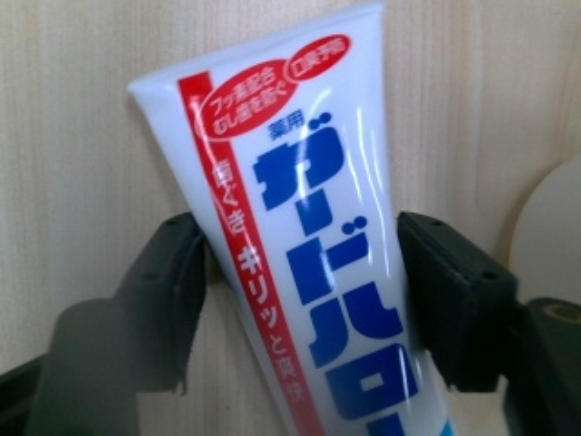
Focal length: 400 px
Prompt: Which is further into the scene, the surface at 311,300 or the mug at 578,226?
Response: mug at 578,226

Prompt: In terms of distance from the camera, by what margin does the surface at 574,22 exceed the surface at 293,124 in centimetres? Leave out the unit.
Response: 5.4

Prompt: What's the depth to the surface at 449,160 in centimetres? Leave out the unit.
Response: 12.3

Prompt: Which is closer to where the photo was taken from, the surface at 358,200 or the surface at 216,347?
Response: surface at 358,200

Prompt: Could you estimate how far the surface at 19,295 is from the camera in centimetres? Leave out the unit.
Response: 10.0

Prompt: The surface at 19,295 to the mug at 578,226, how far in centimetres? Leave out the unit.
Response: 14.6

